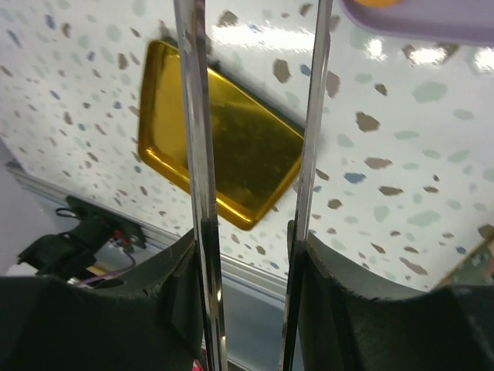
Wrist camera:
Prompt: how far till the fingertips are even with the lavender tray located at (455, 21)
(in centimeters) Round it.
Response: 10 cm

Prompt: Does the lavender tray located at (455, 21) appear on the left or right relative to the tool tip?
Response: right

